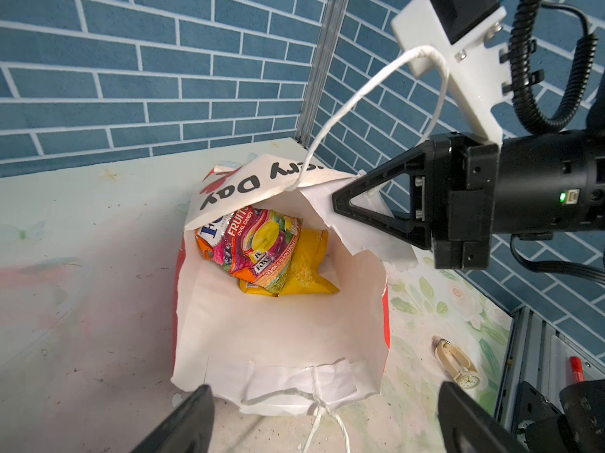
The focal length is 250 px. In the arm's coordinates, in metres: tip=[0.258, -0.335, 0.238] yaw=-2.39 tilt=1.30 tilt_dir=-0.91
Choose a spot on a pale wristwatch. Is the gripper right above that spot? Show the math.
Pale wristwatch: pixel (456, 362)
Spot straight below the gripper: below the image
Offset right in the image ≈ 0.306 m
Offset up in the image ≈ 0.145 m
Image right, in the arm's axes = (cos(yaw), sin(yaw)) = (cos(-2.39), sin(-2.39)) = (-0.731, -0.683)
Image up, in the arm's axes = (-sin(yaw), cos(yaw)) = (0.683, -0.731)
Move = offset right * image right + offset up * image up = 0.306 * (-0.731, -0.683) + 0.145 * (0.683, -0.731) = (-0.125, -0.315) m
New position = tip + move = (0.258, -0.335) + (-0.125, -0.315) = (0.133, -0.650) m
Length of the move = sqrt((-0.125)^2 + (-0.315)^2) = 0.339 m
Lined up (within 0.02 m)? 0.339 >= 0.02, so no
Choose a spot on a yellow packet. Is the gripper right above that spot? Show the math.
Yellow packet: pixel (309, 266)
Spot straight below the gripper: below the image
Offset right in the image ≈ 0.041 m
Offset up in the image ≈ 0.224 m
Image right, in the arm's axes = (cos(yaw), sin(yaw)) = (cos(-2.39), sin(-2.39)) = (-0.731, -0.683)
Image up, in the arm's axes = (-sin(yaw), cos(yaw)) = (0.683, -0.731)
Move = offset right * image right + offset up * image up = 0.041 * (-0.731, -0.683) + 0.224 * (0.683, -0.731) = (0.123, -0.192) m
New position = tip + move = (0.258, -0.335) + (0.123, -0.192) = (0.381, -0.527) m
Length of the move = sqrt(0.123^2 + (-0.192)^2) = 0.228 m
Lined up (within 0.02 m)? 0.228 >= 0.02, so no
